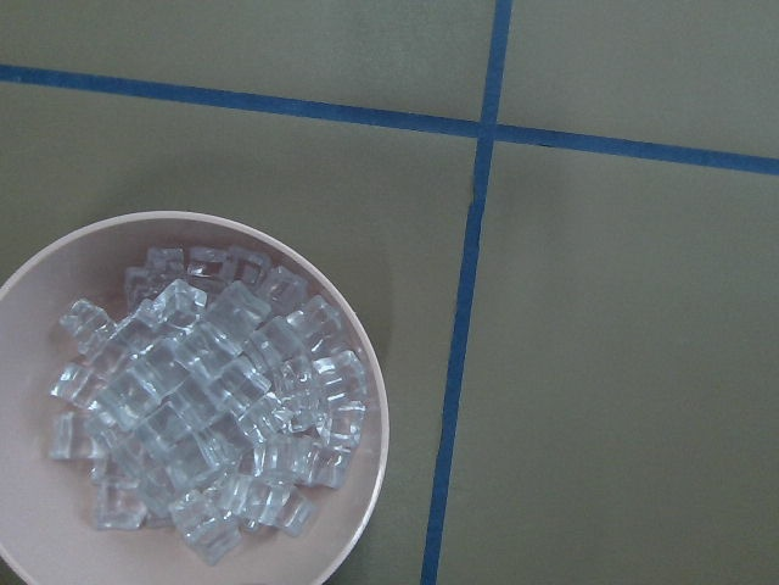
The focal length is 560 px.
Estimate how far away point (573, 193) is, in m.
0.35
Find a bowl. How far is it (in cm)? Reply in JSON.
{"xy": [50, 542], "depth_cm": 28.7}
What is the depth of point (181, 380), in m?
0.30
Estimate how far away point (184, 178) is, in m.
0.35
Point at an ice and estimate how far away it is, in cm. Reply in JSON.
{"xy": [71, 444], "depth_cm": 31.2}
